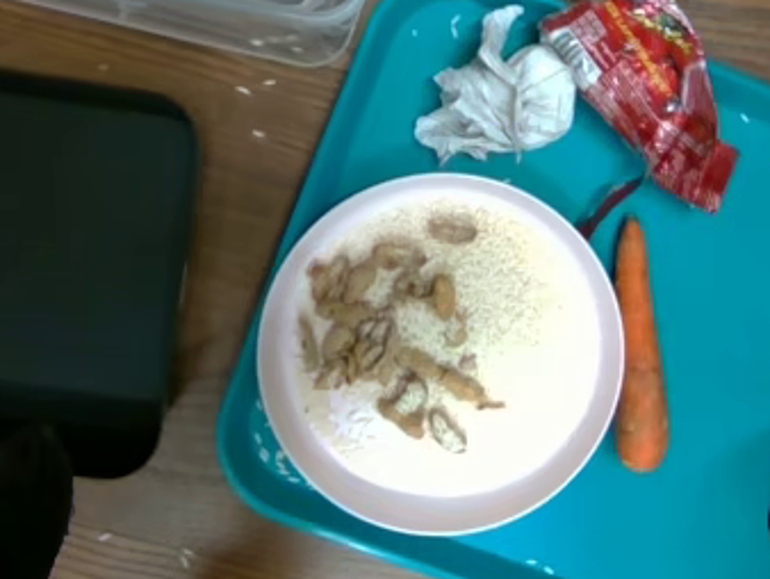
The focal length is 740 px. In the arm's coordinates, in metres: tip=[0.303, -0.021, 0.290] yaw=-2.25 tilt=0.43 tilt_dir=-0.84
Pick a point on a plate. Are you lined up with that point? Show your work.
Plate: at (408, 511)
Going straight down, the gripper lands at: (381, 250)
Gap right in the image: about 0.015 m
Gap up in the image: about -0.137 m
Image right, in the arm's axes = (cos(yaw), sin(yaw)) = (cos(-2.25), sin(-2.25)) = (-0.628, -0.778)
Image up, in the arm's axes = (-sin(yaw), cos(yaw)) = (0.778, -0.628)
Move = gap right * image right + gap up * image up = 0.015 * (-0.628, -0.778) + (-0.137) * (0.778, -0.628) = (-0.116, 0.074) m
Target = tip + move = (0.303, -0.021) + (-0.116, 0.074) = (0.187, 0.053) m
Distance to move = sqrt((-0.116)^2 + 0.074^2) = 0.138 m
Lined up (within 0.02 m)? 0.138 >= 0.02, so no
